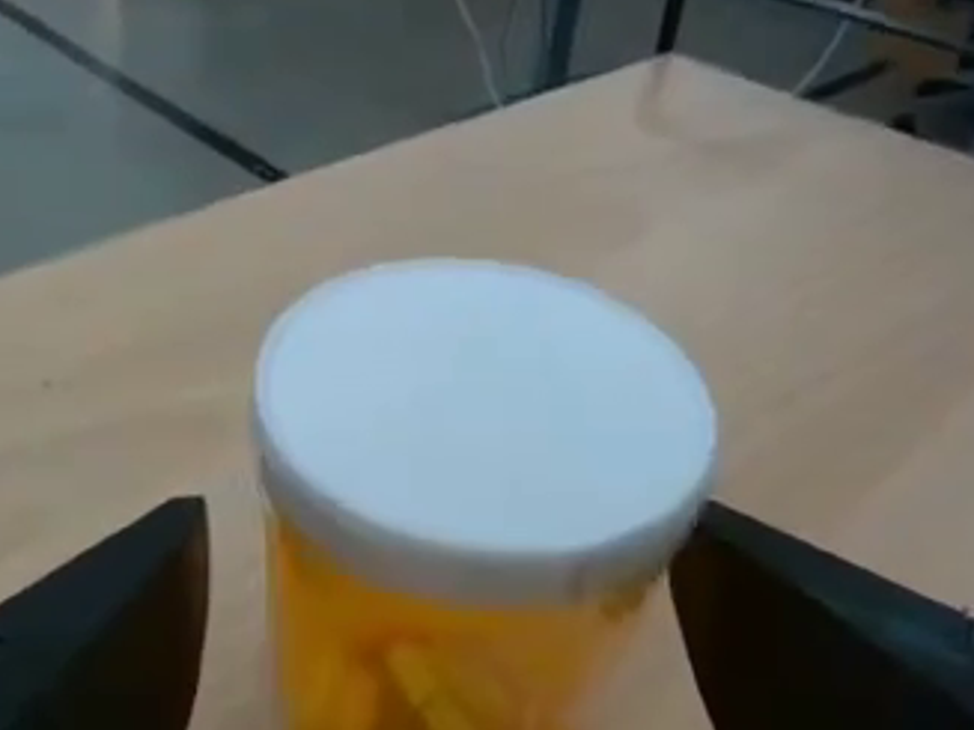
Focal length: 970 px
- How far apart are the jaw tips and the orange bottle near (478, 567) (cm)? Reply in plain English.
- Looks like 3.0 centimeters.
